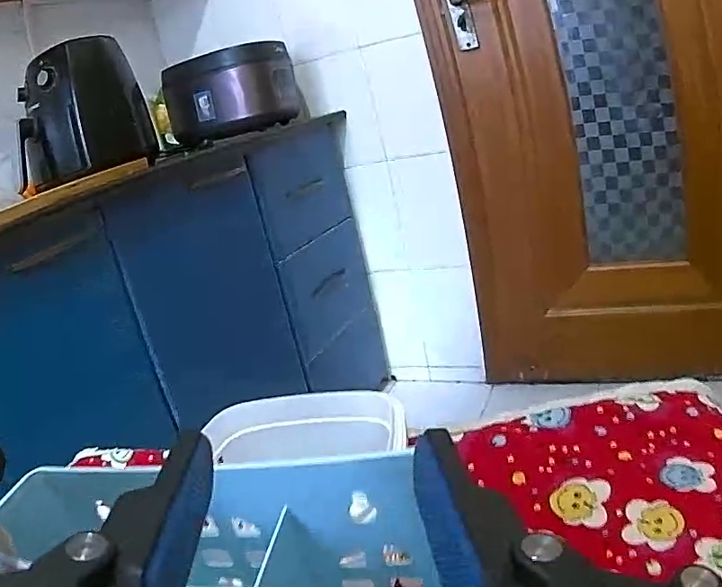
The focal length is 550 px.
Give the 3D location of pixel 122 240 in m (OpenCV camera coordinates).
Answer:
(-0.357, -0.082, 0.775)

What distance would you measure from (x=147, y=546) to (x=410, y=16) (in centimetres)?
133.1

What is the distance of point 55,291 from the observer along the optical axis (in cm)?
66.3

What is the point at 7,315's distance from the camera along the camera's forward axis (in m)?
0.596

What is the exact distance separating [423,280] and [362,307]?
0.178 metres

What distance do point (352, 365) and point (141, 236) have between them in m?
0.748

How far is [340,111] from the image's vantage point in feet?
4.388

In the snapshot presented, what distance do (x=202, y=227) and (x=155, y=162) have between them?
0.147 meters

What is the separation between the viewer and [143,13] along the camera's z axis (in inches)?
55.60

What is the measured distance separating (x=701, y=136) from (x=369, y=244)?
2.964 ft

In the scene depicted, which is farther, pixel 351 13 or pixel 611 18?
pixel 351 13

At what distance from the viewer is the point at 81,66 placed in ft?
2.863

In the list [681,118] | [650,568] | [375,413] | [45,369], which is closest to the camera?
[650,568]

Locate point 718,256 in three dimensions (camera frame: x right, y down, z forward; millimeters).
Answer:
(845, -89, 1099)

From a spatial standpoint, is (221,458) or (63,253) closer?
(221,458)

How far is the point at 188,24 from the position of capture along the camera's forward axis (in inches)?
55.92

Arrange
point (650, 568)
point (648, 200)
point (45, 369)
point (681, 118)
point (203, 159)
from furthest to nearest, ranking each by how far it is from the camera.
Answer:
point (648, 200)
point (681, 118)
point (203, 159)
point (45, 369)
point (650, 568)

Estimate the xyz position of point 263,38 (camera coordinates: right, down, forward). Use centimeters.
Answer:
(-25.0, -69.0, 135.9)

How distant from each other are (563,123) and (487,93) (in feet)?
0.606

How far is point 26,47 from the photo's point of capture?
106.4 cm

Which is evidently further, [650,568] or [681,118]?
[681,118]

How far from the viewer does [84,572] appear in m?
0.065

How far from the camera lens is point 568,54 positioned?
1080mm
